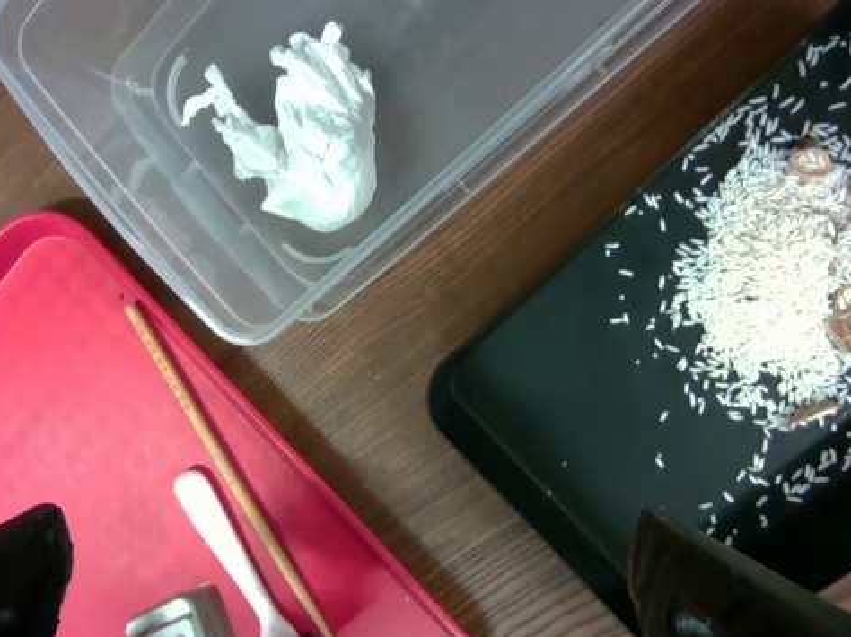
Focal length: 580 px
### Check whether the end effector's approach axis comes within 2.4cm of the crumpled tissue at (302, 126).
no

### How far is the crumpled tissue at (302, 126) in front of your fingers, counting only the gripper's forward direction?
22.5cm

